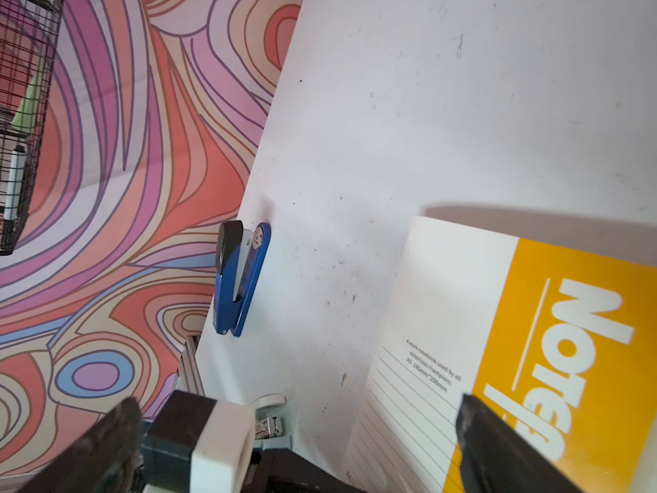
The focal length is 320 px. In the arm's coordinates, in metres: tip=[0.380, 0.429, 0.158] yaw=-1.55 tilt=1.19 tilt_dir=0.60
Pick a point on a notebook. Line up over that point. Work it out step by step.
Notebook: at (566, 334)
Spot straight below the gripper: (520, 405)
Error right in the picture ~ 0.029 m
Error up in the picture ~ 0.030 m
Picture right, in the arm's axes = (cos(yaw), sin(yaw)) = (cos(-1.55), sin(-1.55)) = (0.021, -1.000)
Picture up, in the arm's axes = (-sin(yaw), cos(yaw)) = (1.000, 0.021)
Move = error right * picture right + error up * picture up = 0.029 * (0.021, -1.000) + 0.030 * (1.000, 0.021) = (0.031, -0.028) m
New position = tip + move = (0.380, 0.429) + (0.031, -0.028) = (0.411, 0.401) m
Distance to move = sqrt(0.031**2 + (-0.028)**2) = 0.042 m
Already lined up (within 0.02 m)? 0.042 >= 0.02, so no
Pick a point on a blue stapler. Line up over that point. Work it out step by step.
Blue stapler: at (241, 245)
Spot straight below the gripper: (520, 405)
Error right in the picture ~ -0.278 m
Error up in the picture ~ 0.162 m
Picture right, in the arm's axes = (cos(yaw), sin(yaw)) = (cos(-1.55), sin(-1.55)) = (0.021, -1.000)
Picture up, in the arm's axes = (-sin(yaw), cos(yaw)) = (1.000, 0.021)
Move = error right * picture right + error up * picture up = -0.278 * (0.021, -1.000) + 0.162 * (1.000, 0.021) = (0.156, 0.281) m
New position = tip + move = (0.380, 0.429) + (0.156, 0.281) = (0.536, 0.710) m
Distance to move = sqrt(0.156**2 + 0.281**2) = 0.321 m
Already lined up (within 0.02 m)? 0.321 >= 0.02, so no
